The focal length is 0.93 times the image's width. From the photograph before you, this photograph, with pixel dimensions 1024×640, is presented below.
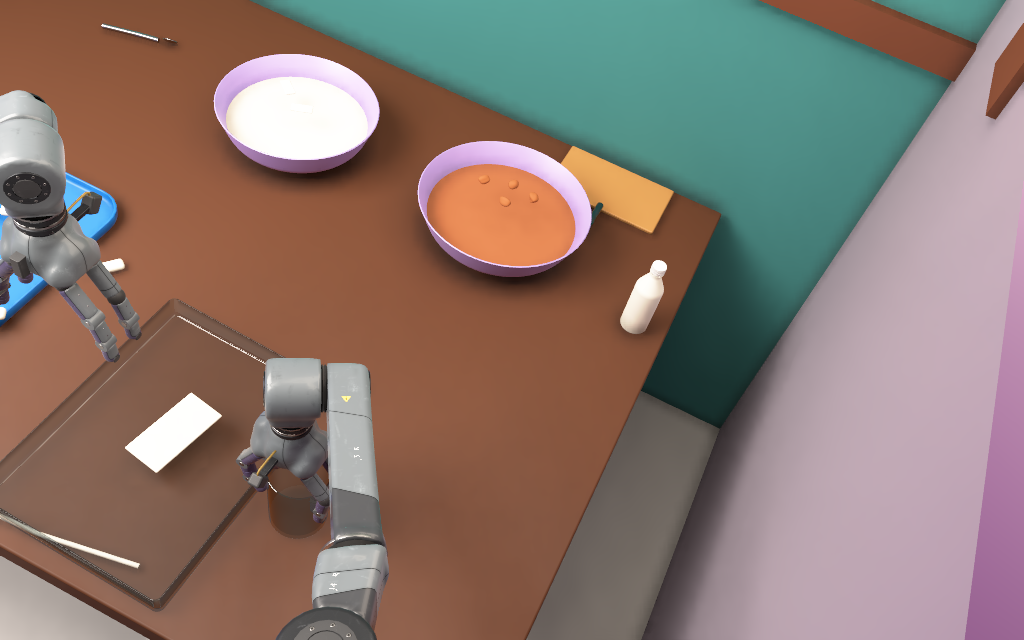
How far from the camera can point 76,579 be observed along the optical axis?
55.64 inches

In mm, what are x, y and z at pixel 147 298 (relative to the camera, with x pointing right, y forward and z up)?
(-668, 1748, 39)

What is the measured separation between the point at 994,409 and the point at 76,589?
125.0 centimetres

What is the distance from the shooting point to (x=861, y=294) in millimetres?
1678

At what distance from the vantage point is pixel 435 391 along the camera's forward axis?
1739 mm

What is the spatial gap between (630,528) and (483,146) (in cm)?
107.8

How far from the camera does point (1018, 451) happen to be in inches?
32.90

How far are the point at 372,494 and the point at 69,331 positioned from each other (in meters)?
0.854

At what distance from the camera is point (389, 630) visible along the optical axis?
145.3 cm

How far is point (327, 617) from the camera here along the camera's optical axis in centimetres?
95.6

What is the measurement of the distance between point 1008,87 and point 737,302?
111.9 centimetres

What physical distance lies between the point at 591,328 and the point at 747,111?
1.897 ft

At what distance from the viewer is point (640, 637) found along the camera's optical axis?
2.303 metres

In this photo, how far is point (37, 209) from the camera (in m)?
1.088

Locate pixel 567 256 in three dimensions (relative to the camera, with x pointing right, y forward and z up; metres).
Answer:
(0.117, 2.013, 0.134)

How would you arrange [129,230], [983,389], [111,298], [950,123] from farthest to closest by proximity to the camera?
[129,230]
[950,123]
[111,298]
[983,389]

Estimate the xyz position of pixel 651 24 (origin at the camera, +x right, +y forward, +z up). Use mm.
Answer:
(288, 1968, 610)

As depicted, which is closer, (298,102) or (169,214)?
(169,214)

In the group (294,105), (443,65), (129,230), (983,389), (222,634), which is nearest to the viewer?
(983,389)

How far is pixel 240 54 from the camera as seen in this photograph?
2.220 m

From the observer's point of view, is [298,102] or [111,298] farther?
[298,102]

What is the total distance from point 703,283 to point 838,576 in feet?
4.518

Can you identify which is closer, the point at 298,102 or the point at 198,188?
the point at 198,188
